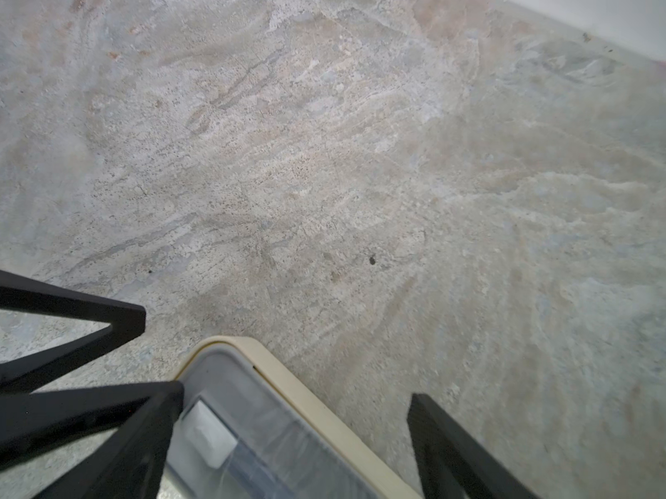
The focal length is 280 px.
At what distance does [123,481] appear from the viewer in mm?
63

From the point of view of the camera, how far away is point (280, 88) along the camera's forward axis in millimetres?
216

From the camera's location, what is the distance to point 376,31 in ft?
0.783

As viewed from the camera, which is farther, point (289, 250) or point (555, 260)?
point (555, 260)

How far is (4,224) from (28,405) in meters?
0.196

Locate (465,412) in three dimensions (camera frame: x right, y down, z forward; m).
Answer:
(0.075, 0.089, 0.175)

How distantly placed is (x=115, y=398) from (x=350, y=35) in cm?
27.3

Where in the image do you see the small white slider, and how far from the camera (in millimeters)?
[209,435], 101 millimeters

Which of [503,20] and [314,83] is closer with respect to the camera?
[314,83]

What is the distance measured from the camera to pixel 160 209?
0.594 feet

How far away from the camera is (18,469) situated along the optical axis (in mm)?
135

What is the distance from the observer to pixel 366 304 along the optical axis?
0.600 feet

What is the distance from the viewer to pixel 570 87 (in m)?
0.244

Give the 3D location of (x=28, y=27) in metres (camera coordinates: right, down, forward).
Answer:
(-0.262, -0.180, 0.206)

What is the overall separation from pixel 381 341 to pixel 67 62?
316 millimetres

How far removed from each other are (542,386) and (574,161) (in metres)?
0.150

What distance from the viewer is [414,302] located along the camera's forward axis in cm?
18.7

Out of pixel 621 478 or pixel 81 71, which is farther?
pixel 81 71
